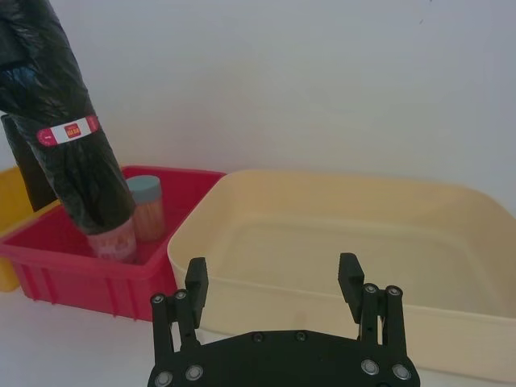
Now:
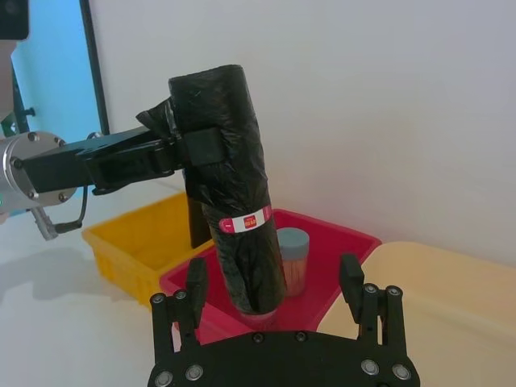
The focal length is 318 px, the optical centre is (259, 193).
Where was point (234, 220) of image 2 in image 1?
[53, 130]
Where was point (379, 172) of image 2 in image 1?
[217, 114]
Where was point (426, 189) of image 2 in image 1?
[258, 123]
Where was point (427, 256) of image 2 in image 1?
[265, 179]
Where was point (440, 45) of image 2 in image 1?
out of view
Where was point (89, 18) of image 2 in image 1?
out of view
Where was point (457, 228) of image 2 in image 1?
[286, 154]
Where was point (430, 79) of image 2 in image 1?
[243, 23]
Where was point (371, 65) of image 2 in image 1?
[192, 12]
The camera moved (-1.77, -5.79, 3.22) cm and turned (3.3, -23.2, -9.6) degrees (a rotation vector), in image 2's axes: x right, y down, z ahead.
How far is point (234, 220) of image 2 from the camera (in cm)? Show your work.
Same point in image 1: (53, 130)
Lens distortion: small
Corrected for the turn = (53, 130) rotated by (-3.3, 23.2, 9.6) degrees = (214, 138)
Parallax in y = 138 - 220 = -82 px
Pixels from centre = 138 - 193 = -55 px
Depth = (focal length * move down - pixels from centre * move ahead) / parallax = (318 * (-5.79) - (-55) * 3.22) / (-82) = (-1841.22 - (-177.1)) / (-82) = -1664.12 / (-82) = 20.3 cm
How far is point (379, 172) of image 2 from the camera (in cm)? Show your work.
Same point in image 1: (217, 114)
Lens distortion: small
Corrected for the turn = (217, 114) rotated by (-3.3, 23.2, 9.6) degrees = (360, 136)
Parallax in y = 136 - 172 = -36 px
Pixels from centre = 136 - 193 = -57 px
Depth = (focal length * move down - pixels from centre * move ahead) / parallax = (318 * (-5.79) - (-57) * 3.22) / (-36) = (-1841.22 - (-183.54)) / (-36) = -1657.68 / (-36) = 46.0 cm
